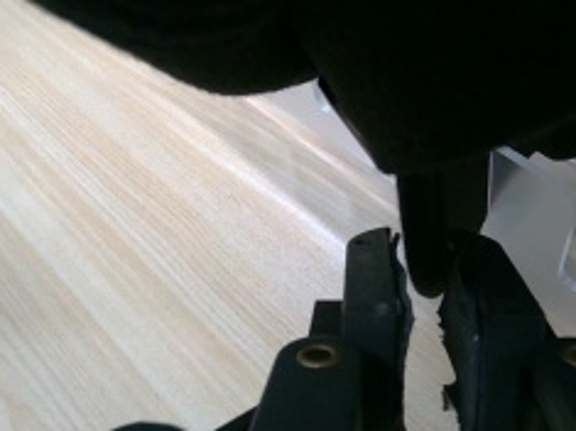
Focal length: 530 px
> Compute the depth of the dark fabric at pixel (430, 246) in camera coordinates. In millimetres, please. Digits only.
90
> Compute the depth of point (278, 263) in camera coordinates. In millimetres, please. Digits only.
219
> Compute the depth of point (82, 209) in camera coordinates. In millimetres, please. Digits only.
256
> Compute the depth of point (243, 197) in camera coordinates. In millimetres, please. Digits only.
241
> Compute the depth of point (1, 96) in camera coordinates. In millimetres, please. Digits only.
308
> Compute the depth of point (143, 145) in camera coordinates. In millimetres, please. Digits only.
270
